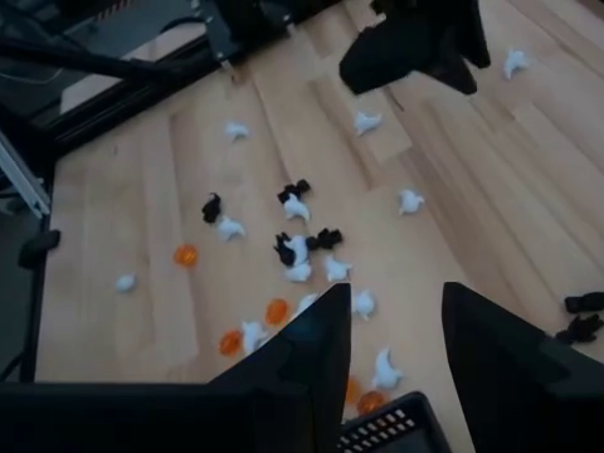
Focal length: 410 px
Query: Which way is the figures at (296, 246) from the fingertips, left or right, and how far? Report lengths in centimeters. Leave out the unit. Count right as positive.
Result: -7.1
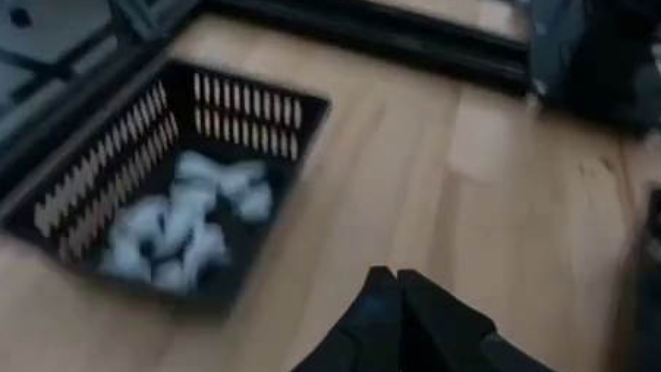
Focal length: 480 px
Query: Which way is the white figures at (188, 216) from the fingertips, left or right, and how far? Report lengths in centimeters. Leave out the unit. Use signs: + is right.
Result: -11.2
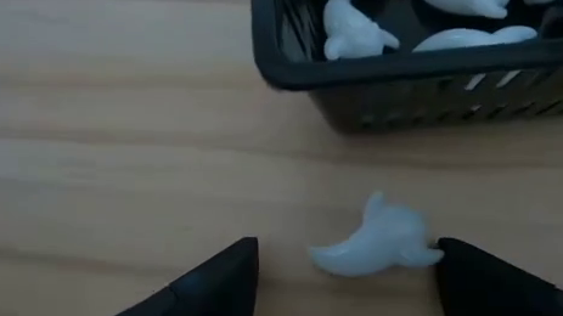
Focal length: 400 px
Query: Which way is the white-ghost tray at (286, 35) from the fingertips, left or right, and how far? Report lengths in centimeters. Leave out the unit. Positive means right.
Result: -1.6
